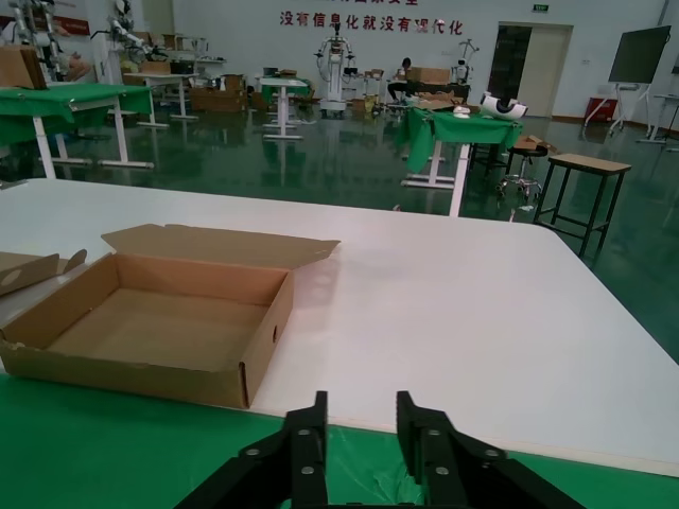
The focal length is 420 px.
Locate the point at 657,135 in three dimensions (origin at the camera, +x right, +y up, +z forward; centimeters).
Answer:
(474.6, 183.6, 618.1)

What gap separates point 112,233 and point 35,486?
480 millimetres

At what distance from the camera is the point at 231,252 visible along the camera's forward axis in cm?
63.2

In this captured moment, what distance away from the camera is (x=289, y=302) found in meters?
0.529

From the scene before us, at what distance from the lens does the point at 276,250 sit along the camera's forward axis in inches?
25.86

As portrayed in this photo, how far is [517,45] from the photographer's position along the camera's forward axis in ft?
21.705

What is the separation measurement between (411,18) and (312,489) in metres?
7.620

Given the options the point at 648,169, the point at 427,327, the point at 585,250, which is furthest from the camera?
the point at 648,169

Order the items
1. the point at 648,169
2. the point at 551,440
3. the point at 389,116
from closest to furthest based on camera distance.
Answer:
1. the point at 551,440
2. the point at 648,169
3. the point at 389,116

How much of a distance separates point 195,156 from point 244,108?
262.9 cm

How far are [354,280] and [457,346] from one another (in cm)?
19.5

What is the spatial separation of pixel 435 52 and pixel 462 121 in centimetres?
499.0

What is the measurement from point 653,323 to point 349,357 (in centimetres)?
219.4

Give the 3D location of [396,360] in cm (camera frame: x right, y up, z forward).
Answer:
(6.2, -11.7, 47.2)

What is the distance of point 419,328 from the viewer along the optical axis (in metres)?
0.529

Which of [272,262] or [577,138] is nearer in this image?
[272,262]

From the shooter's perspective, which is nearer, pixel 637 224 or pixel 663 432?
pixel 663 432

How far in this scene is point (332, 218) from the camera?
854mm

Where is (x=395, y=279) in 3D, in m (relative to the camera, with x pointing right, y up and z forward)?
(0.082, -0.034, 0.639)

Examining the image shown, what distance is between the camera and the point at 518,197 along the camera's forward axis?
3.872m

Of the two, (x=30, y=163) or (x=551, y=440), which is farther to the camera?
(x=30, y=163)

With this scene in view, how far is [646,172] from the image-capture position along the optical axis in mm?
4968

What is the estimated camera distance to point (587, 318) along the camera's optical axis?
56.7 cm
